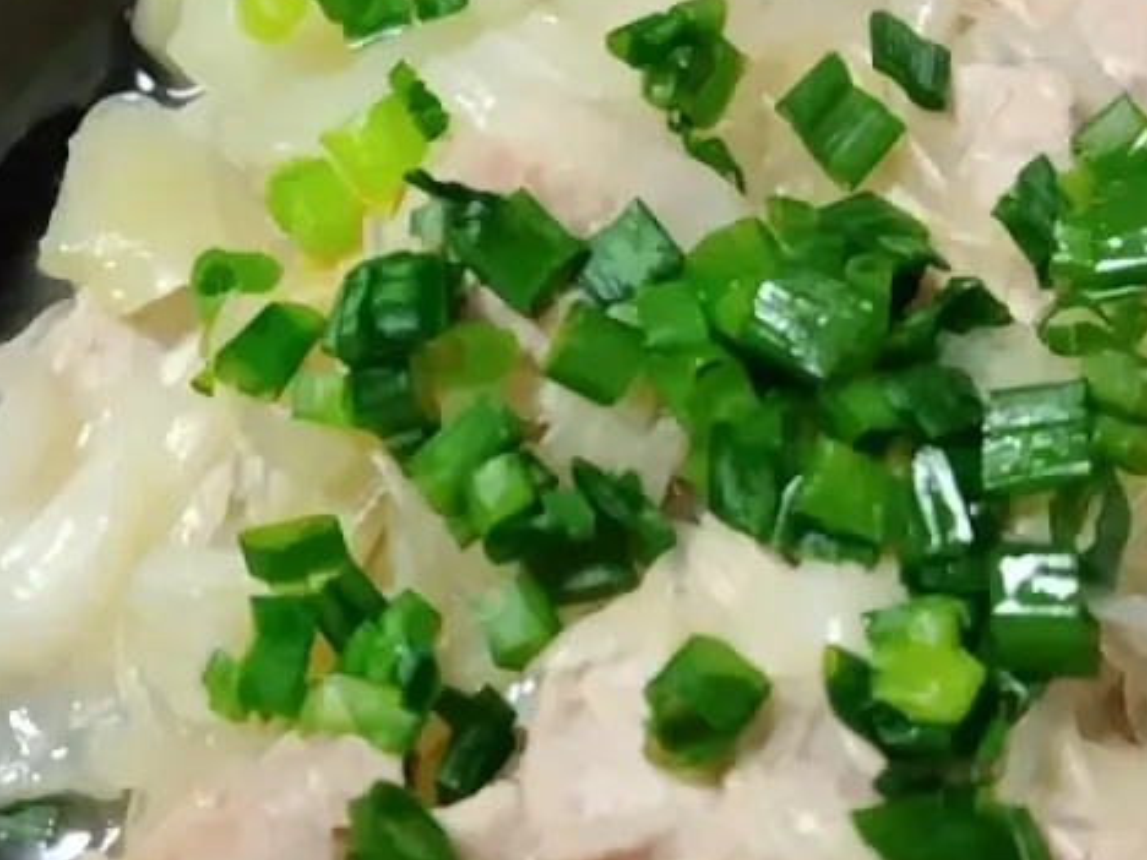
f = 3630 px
Let me know the depth of the chopped green onion @ <952, 844>. Roughly is fine. Tell me briefly. Answer: Approximately 29 centimeters.
